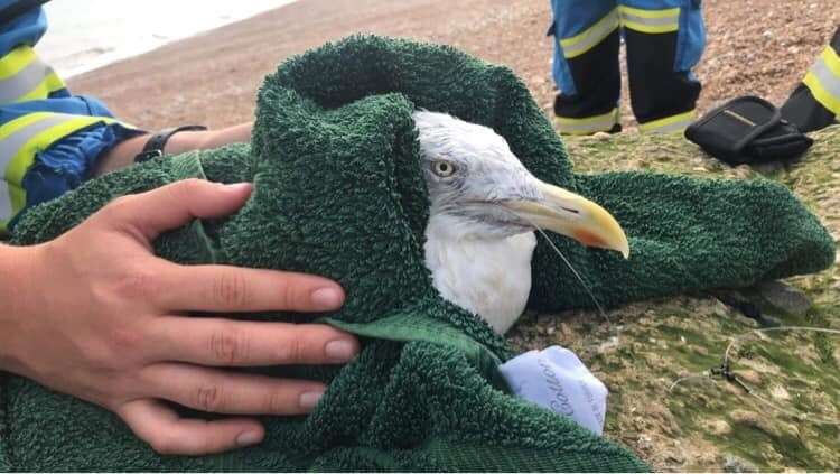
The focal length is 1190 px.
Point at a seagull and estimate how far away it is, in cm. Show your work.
Position in the image: (494, 217)
Edge pixels: (418, 110), (530, 289)
Size in the image = √((530 - 418)² + (289 - 110)²) = 211 px
True size ≈ 10.5 cm
Distance = focal length × true size / size in the image = 1190 × 10.5 / 211 = 59.2 cm
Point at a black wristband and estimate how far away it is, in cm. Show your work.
Position in the image: (160, 142)
Edge pixels: (134, 158), (203, 126)
Size in the image = √((203 - 134)² + (158 - 126)²) = 76 px
True size ≈ 5.0 cm
Distance = focal length × true size / size in the image = 1190 × 5.0 / 76 = 78.3 cm
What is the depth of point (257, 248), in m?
0.565
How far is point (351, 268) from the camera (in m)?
0.553
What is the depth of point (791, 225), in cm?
65.3
